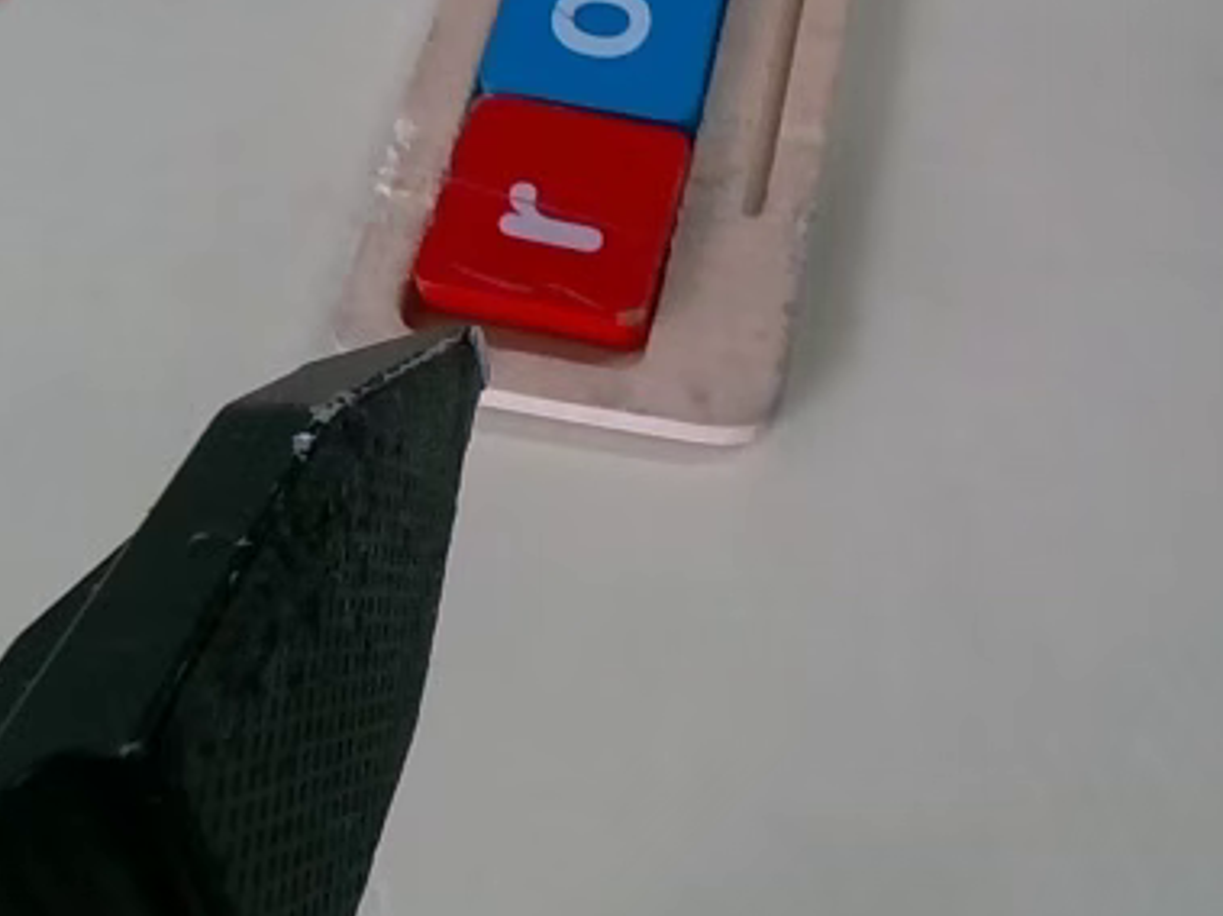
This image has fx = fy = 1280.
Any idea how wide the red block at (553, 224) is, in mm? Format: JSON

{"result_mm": 30}

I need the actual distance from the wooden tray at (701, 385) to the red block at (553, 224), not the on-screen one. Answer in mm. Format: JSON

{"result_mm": 29}

